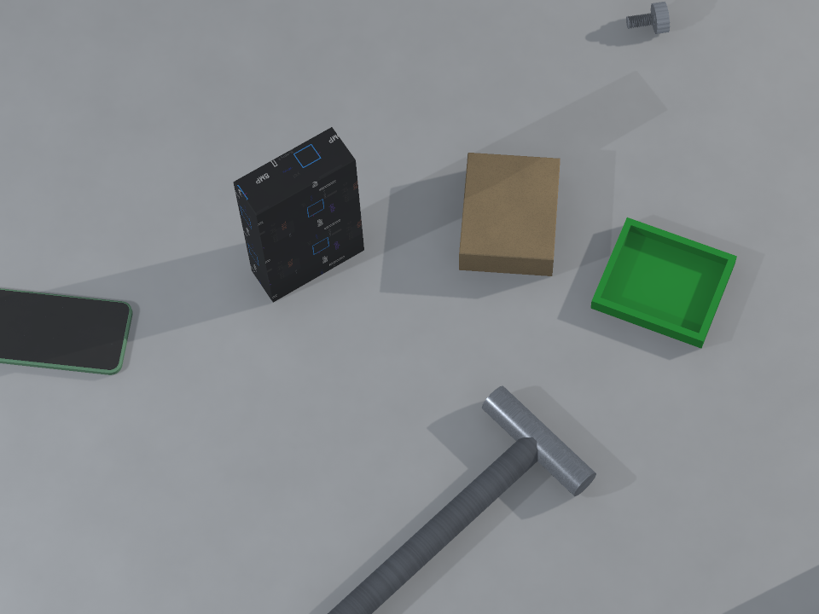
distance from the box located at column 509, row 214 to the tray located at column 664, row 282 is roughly 0.5 feet
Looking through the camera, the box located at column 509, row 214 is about 6.1 feet away.
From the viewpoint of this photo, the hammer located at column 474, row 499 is 5.8 feet away.
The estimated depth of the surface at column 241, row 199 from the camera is 5.7 feet.
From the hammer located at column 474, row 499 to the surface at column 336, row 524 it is 0.4 feet.
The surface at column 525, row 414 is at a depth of 5.9 feet.
